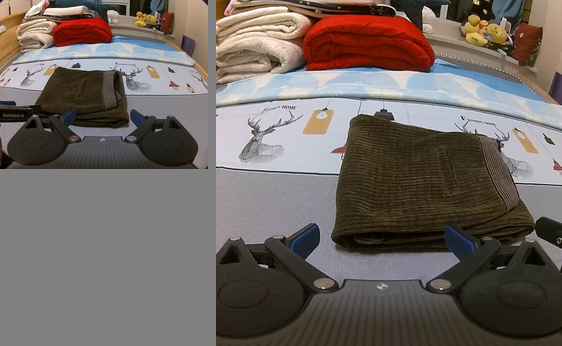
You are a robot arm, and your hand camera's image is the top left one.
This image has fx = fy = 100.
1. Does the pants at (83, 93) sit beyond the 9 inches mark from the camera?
yes
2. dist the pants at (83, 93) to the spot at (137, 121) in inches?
9.4 inches
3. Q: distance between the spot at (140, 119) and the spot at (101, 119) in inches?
7.1 inches
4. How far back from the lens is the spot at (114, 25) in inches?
44.8 inches
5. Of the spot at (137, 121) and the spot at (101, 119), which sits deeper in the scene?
the spot at (101, 119)
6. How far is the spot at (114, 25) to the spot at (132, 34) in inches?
11.1 inches
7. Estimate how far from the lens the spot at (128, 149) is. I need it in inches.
1.8 inches
